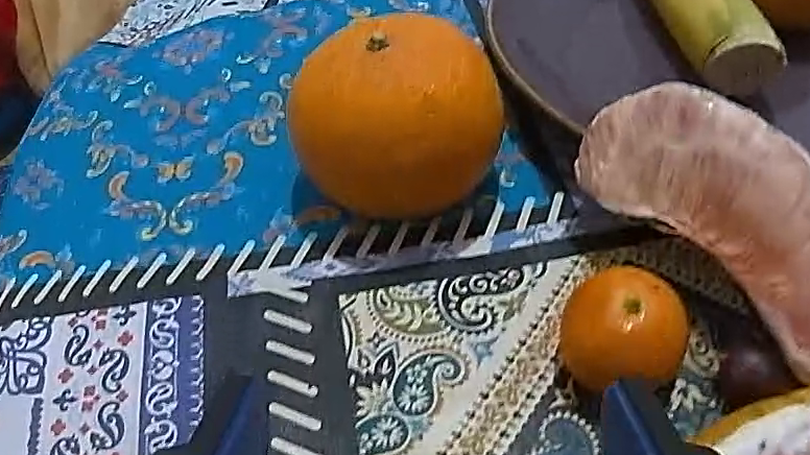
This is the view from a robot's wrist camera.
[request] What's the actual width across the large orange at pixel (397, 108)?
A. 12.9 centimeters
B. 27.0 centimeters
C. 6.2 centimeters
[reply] C. 6.2 centimeters
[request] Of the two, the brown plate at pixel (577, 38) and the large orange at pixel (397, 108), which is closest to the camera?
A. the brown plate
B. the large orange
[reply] B. the large orange
